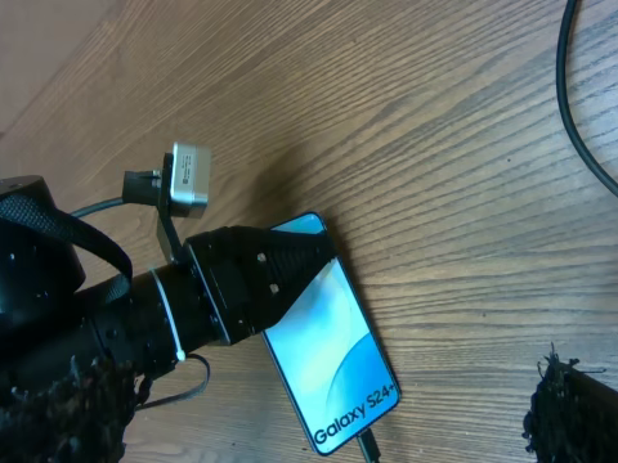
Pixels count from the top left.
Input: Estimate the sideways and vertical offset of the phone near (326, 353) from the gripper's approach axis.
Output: left 0.010 metres, then down 0.137 metres
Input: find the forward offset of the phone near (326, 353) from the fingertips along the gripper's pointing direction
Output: 0.167 metres
